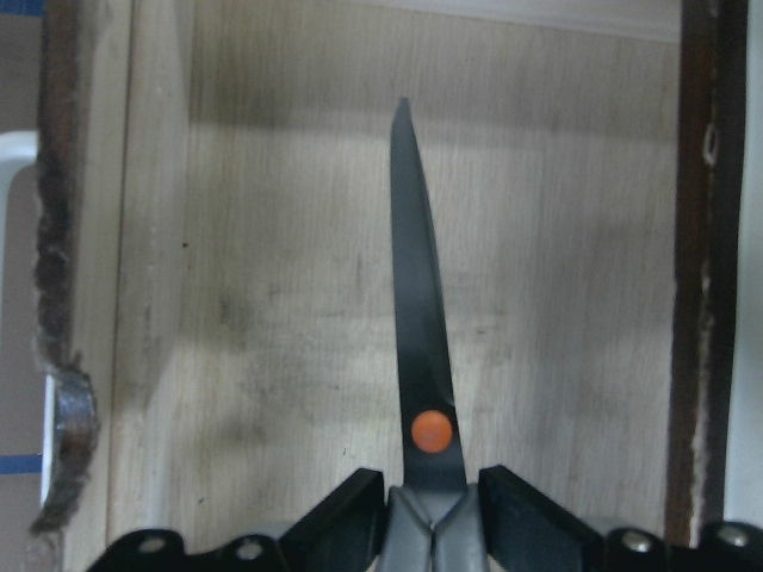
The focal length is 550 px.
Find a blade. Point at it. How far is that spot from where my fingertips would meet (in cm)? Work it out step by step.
Where the fingertips would meet: at (427, 485), depth ~ 16.0 cm
Blade: at (435, 473), depth ~ 13.9 cm
Forward = object depth - fingertip depth = 13.9 - 16.0 = -2.1 cm
Right of the fingertips ~ 0.1 cm
Down from the fingertips ~ -1.1 cm
Distance = sqrt(forward**2 + right**2 + down**2) = sqrt((-2.1)**2 + 0.1**2 + (-1.1)**2) = 2.4 cm
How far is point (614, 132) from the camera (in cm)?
22.4
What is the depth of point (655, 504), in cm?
23.5
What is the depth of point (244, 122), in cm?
20.4
